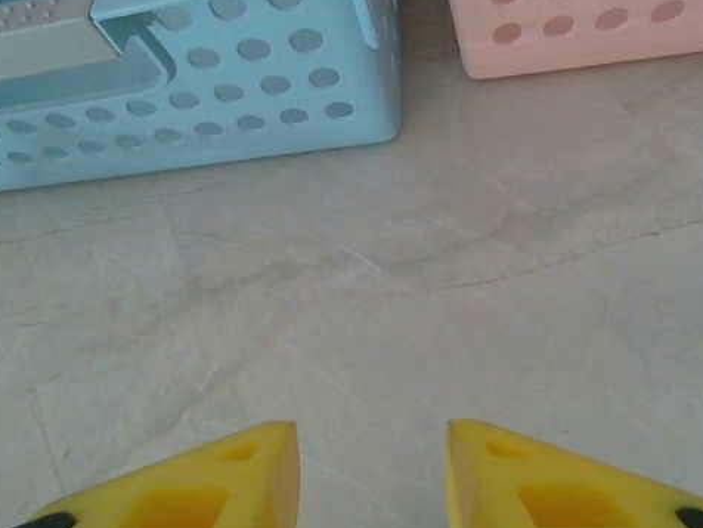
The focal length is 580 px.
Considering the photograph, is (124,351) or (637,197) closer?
(637,197)

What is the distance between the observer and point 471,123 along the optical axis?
7.39 inches

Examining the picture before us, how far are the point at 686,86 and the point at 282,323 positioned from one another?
143 millimetres

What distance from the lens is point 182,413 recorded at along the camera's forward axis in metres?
0.173

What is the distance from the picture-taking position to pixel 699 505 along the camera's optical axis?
66 mm

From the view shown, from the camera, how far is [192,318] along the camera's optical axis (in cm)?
18.6

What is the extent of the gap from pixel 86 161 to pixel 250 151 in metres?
0.060

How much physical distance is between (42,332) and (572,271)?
6.78 inches

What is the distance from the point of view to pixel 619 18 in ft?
0.527

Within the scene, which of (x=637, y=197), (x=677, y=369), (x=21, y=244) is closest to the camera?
(x=677, y=369)

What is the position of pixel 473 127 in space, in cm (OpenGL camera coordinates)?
(4.0, 4.4, -18.7)

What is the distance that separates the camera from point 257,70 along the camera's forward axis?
0.511 feet

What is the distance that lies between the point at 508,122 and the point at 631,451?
0.336 ft

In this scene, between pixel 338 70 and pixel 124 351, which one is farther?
pixel 124 351

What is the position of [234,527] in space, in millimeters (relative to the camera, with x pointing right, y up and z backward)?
(-13, -28, -64)

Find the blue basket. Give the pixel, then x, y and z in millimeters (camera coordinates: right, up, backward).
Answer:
(191, 67), at (-43, 53, -154)

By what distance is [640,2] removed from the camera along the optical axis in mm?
154

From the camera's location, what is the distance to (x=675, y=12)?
0.516ft
